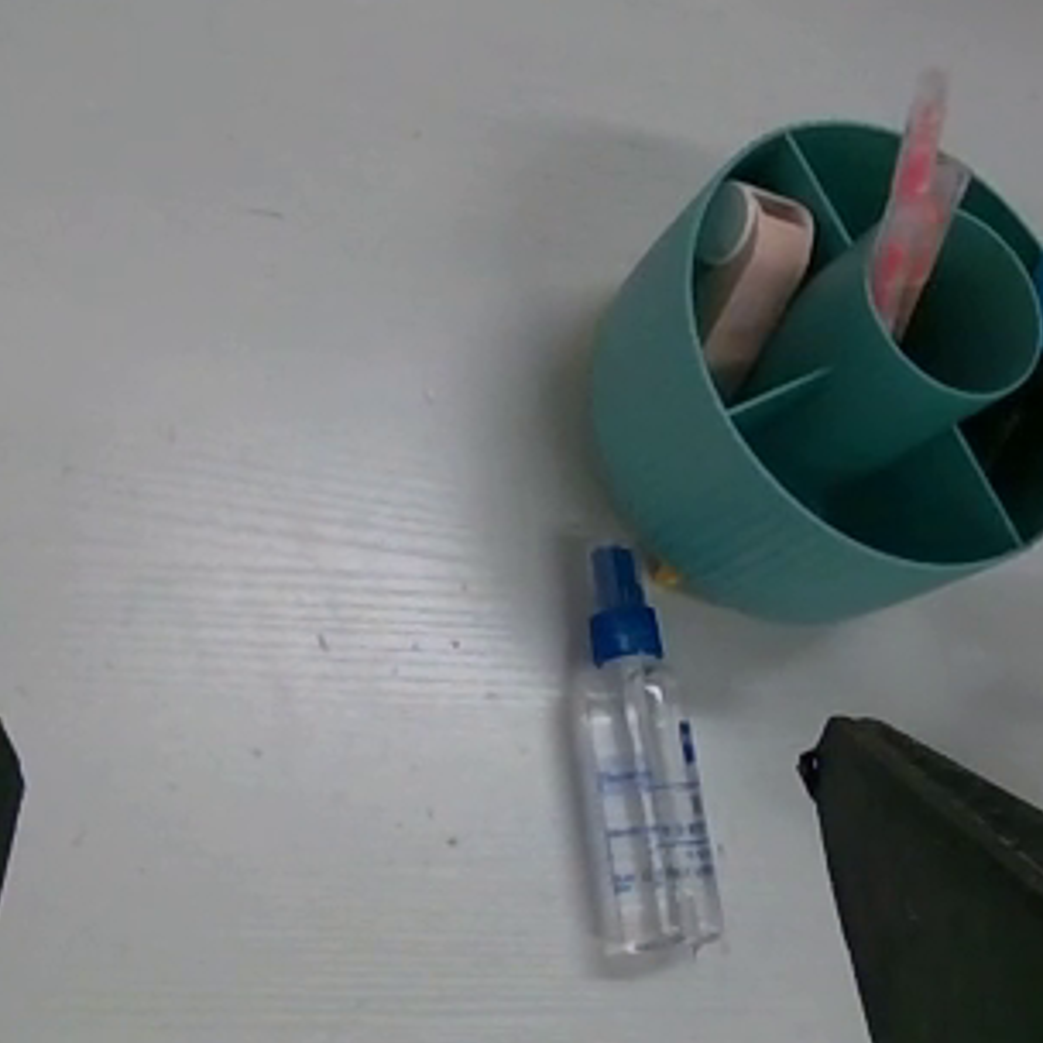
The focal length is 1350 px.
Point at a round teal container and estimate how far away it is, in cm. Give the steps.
Pixel: (862, 475)
Edges: (772, 135), (874, 607)
Size in the image = sqrt((874 - 772)^2 + (607 - 135)^2) = 483 px
Real size: about 14.9 cm
Depth = focal length * real size / size in the image = 1350 * 14.9 / 483 = 41.6 cm
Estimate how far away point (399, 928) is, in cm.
40.2
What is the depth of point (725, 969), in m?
0.436
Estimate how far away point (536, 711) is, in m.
0.436
